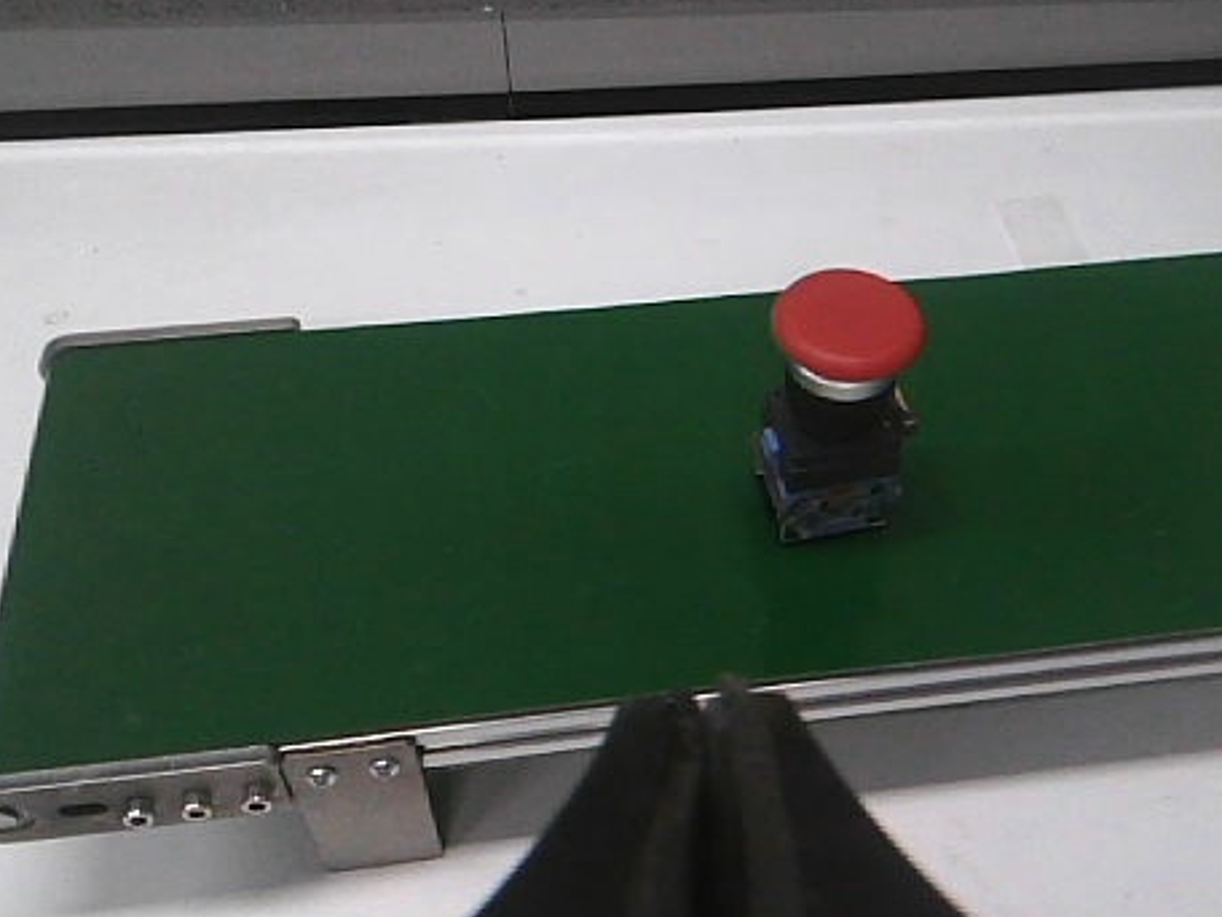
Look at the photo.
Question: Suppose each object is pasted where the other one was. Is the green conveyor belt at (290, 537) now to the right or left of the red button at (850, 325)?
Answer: right

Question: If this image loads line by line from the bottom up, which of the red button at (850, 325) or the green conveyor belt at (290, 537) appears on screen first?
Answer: the green conveyor belt

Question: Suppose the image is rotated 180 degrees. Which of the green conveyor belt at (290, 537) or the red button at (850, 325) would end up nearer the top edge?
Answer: the green conveyor belt

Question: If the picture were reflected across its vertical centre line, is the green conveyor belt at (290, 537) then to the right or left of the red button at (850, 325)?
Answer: right

